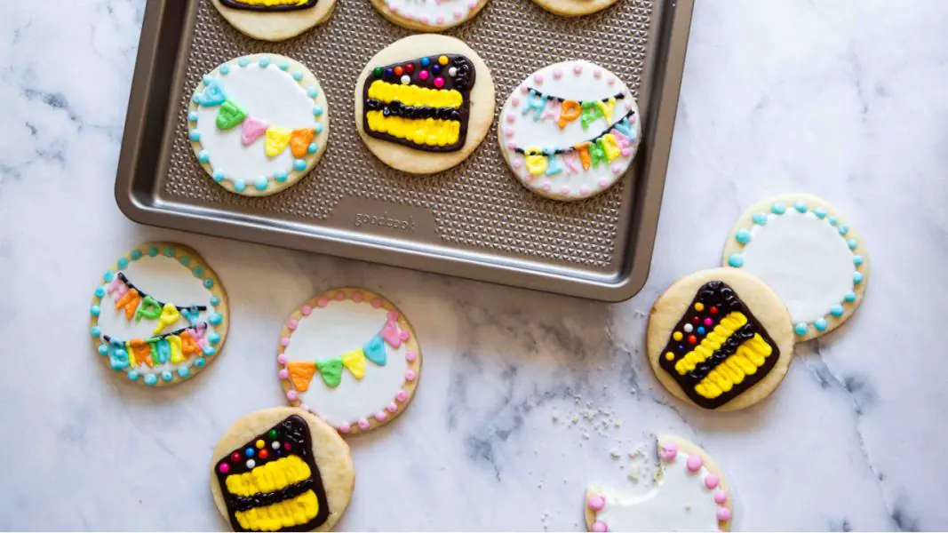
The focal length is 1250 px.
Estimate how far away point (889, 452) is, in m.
0.641
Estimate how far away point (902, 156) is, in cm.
64.5
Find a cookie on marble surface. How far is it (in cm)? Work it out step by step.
Pixel: (803, 260)
Edge pixels: (750, 207), (854, 311)
Apparent size = √((854 − 750)² + (311 − 207)²) = 147 px
Actual size ≈ 7.5 cm
Depth = focal length × actual size / apparent size = 1250 × 7.5 / 147 = 63.8 cm
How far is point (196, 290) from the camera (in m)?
0.651
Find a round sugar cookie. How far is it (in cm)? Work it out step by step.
Pixel: (667, 496)
Edge pixels: (585, 515), (726, 482)
Apparent size = √((726 − 585)² + (515 − 482)²) = 145 px
Actual size ≈ 7.3 cm
Depth = focal length × actual size / apparent size = 1250 × 7.3 / 145 = 62.9 cm
